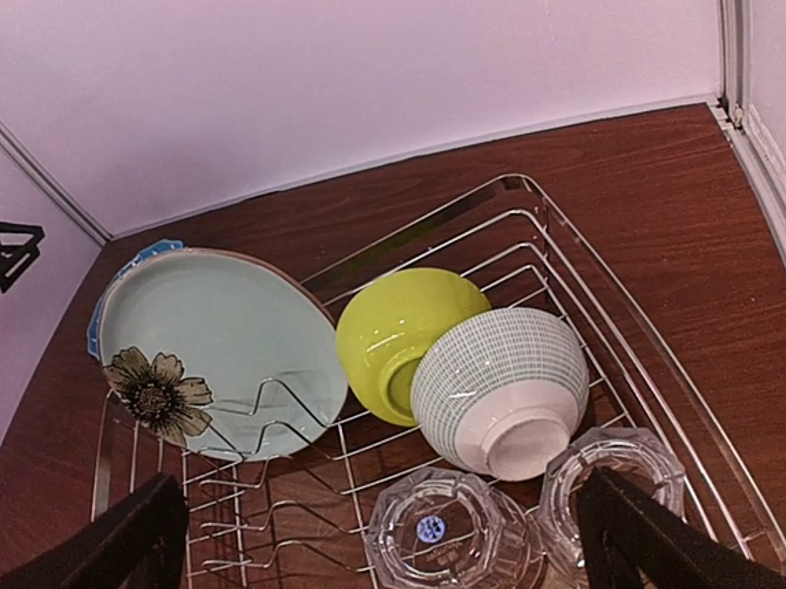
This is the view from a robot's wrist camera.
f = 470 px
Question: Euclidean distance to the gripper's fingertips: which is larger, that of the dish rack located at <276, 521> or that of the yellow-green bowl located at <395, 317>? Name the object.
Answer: dish rack

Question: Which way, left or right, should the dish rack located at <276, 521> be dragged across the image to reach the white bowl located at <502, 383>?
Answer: right

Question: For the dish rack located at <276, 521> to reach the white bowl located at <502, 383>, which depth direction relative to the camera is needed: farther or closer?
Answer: closer

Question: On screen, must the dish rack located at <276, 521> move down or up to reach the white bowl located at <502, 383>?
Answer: up

